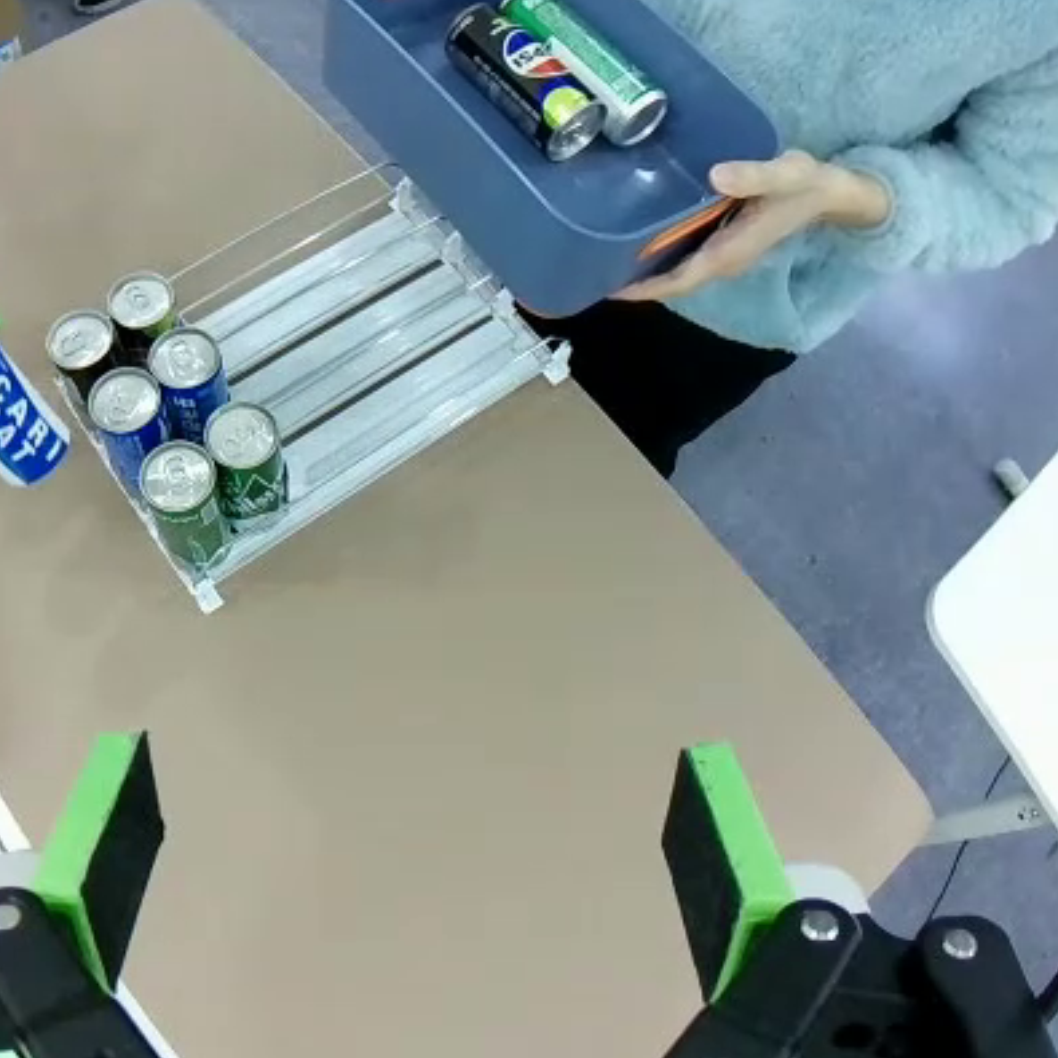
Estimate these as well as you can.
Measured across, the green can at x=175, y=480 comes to 0.05m.
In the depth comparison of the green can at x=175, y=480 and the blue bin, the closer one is the blue bin.
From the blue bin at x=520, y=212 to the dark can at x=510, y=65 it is 0.15m.
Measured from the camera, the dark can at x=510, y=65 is 0.62m away.
